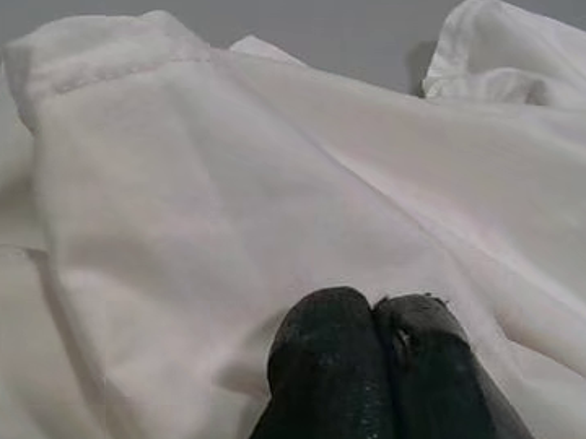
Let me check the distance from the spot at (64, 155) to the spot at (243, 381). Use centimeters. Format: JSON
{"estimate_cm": 5}
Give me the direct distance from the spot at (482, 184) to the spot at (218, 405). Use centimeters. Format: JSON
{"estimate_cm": 9}
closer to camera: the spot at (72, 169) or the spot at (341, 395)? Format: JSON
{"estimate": "spot at (341, 395)"}
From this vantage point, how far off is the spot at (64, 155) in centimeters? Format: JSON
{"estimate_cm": 11}
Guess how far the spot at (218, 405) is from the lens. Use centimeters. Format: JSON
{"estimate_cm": 10}
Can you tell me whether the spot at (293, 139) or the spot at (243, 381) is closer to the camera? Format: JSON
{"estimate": "spot at (243, 381)"}
